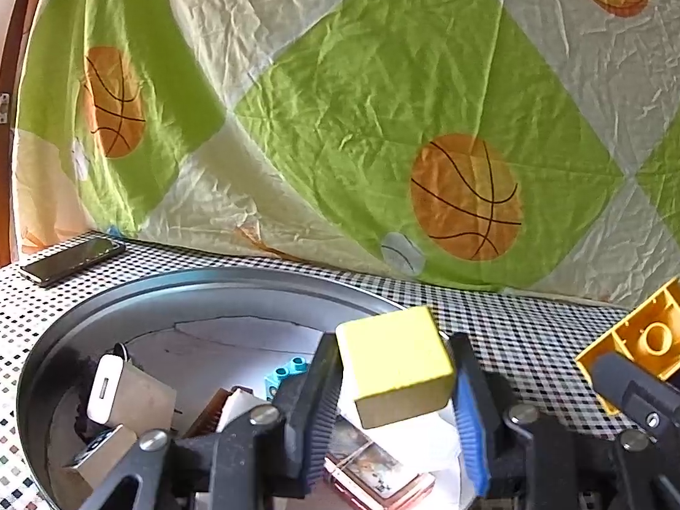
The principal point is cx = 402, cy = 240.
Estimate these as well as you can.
Query: With the camera at the origin and axes x right, y up, z backward, what are the coordinates of the dark phone in mm?
Result: (-411, -7, -371)
